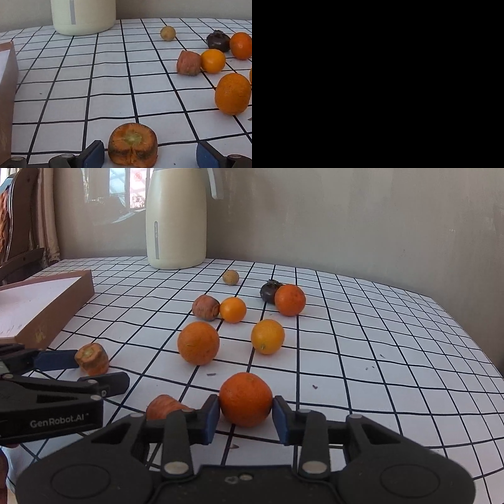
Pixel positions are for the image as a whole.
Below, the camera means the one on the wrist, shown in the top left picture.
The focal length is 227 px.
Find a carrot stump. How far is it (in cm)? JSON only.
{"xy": [133, 145], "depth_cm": 15.3}
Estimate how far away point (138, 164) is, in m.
0.15
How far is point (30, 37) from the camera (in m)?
0.42
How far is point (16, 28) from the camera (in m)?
0.51
